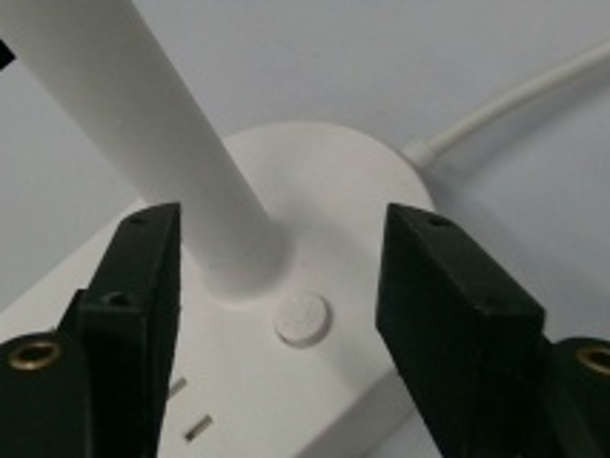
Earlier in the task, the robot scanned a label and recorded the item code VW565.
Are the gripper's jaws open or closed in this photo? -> The gripper's jaws are open, with a clear gap between them.
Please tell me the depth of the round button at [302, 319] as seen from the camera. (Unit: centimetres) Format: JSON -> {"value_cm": 15.8}
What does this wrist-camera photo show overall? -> A white device with a rounded base and a thick slanted post sits on a pale surface, with a white cable coming from its back. A small round button-like disc and narrow slots are on top of the base. Two black gripper fingers reach in from the lower left and lower right.
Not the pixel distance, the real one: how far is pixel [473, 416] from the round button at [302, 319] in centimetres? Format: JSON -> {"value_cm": 8.3}
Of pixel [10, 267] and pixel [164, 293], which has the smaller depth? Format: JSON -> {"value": "pixel [164, 293]"}
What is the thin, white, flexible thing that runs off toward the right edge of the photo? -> It is a white cable.
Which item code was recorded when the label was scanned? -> VW565
